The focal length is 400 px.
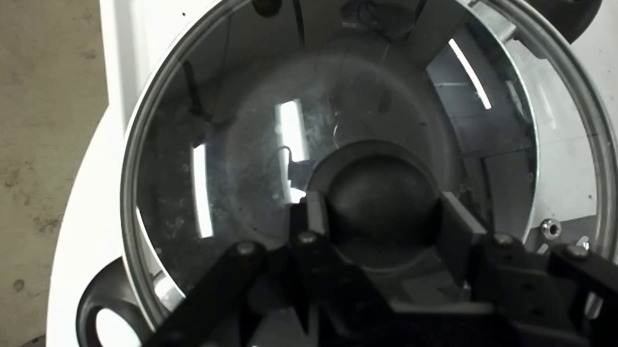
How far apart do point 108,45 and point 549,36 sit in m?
0.323

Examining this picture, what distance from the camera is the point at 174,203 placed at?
0.208 metres

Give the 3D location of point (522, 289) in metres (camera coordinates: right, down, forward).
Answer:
(0.052, 0.028, 0.096)

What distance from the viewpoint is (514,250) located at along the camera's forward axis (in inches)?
4.75

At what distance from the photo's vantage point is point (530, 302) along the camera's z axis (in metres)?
0.092

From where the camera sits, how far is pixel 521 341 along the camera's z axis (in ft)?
0.254

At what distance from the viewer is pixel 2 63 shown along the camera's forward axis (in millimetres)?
1096

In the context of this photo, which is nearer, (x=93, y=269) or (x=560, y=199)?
(x=560, y=199)

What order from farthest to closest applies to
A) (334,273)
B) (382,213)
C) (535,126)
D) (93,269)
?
(93,269) > (535,126) > (382,213) > (334,273)

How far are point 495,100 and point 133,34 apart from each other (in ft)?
0.988

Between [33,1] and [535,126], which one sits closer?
[535,126]

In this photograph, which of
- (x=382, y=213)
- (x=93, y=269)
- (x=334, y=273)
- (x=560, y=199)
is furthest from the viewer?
(x=93, y=269)

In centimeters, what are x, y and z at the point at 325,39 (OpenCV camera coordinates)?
(0.9, -7.1, 20.9)

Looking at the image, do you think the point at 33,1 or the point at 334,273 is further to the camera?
the point at 33,1

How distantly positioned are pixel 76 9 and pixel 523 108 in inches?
48.69

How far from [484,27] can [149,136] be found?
7.14 inches

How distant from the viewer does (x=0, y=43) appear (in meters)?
1.097

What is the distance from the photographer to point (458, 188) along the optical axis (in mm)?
208

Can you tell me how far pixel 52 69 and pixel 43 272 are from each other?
566 mm

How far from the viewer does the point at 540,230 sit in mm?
203

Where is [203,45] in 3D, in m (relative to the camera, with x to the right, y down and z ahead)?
(-0.054, -0.066, 0.202)

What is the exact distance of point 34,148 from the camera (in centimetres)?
109.1

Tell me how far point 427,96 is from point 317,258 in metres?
0.129
